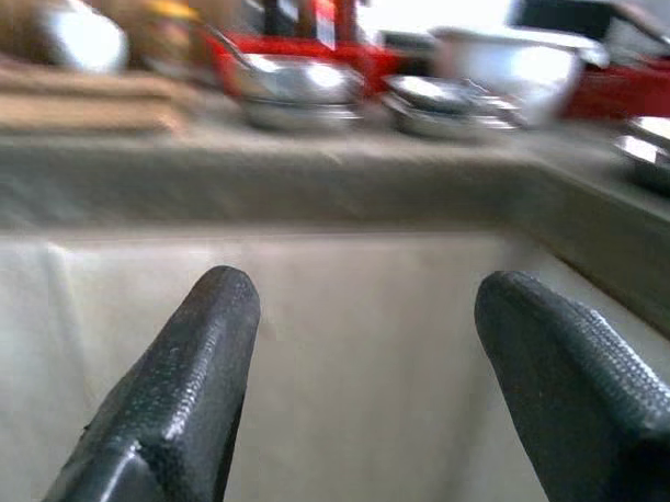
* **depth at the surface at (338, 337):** 58.7 cm
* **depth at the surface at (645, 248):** 35.3 cm
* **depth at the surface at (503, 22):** 105.4 cm
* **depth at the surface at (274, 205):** 47.8 cm
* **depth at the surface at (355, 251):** 53.2 cm
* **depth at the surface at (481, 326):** 10.4 cm
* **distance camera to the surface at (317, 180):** 47.8 cm
